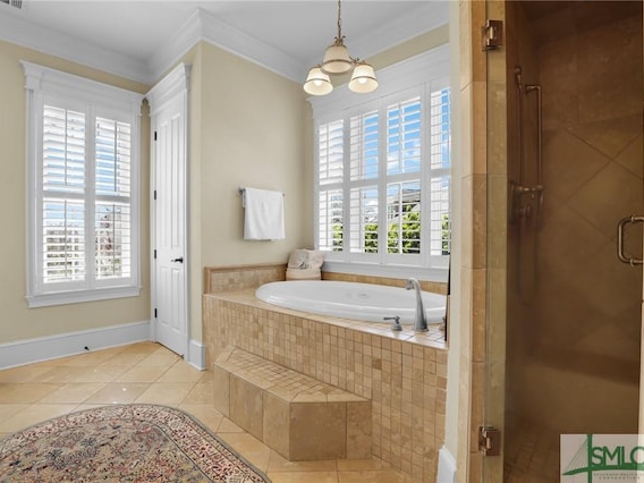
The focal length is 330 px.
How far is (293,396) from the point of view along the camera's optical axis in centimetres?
161

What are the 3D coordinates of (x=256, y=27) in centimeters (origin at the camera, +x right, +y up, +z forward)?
(-56, 184, 286)

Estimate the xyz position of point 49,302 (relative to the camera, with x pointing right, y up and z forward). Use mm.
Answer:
(-2351, -522, 2820)

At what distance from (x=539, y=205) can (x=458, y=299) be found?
0.58 m

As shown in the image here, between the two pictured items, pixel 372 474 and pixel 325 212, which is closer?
pixel 372 474

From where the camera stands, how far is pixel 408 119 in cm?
279

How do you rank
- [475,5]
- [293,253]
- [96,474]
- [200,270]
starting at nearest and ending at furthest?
[475,5], [96,474], [200,270], [293,253]

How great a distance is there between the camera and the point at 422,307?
1670 mm

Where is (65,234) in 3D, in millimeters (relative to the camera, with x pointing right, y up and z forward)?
(-2274, 65, 2900)

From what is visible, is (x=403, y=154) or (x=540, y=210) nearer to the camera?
(x=540, y=210)

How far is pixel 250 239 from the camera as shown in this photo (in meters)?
3.04

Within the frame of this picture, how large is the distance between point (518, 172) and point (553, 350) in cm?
83

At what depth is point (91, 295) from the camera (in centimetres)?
304

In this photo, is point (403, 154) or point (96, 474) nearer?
point (96, 474)

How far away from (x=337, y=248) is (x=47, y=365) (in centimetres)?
266

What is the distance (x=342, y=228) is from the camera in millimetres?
3281

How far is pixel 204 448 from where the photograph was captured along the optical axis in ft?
5.35

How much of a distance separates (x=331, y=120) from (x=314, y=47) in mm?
682

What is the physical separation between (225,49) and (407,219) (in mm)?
2133

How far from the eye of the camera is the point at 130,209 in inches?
130

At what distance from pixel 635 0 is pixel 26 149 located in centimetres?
383

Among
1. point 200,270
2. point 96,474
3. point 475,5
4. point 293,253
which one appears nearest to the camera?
point 475,5

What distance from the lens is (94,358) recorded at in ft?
9.32
